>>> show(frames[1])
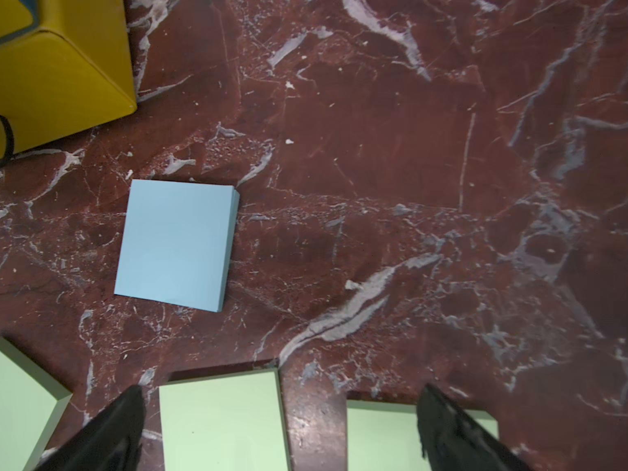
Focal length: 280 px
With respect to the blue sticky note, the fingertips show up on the right side of the frame.
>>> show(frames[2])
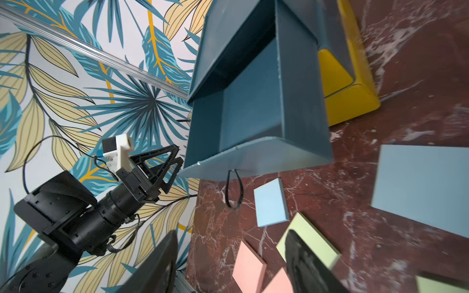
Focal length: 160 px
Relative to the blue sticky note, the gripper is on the left.
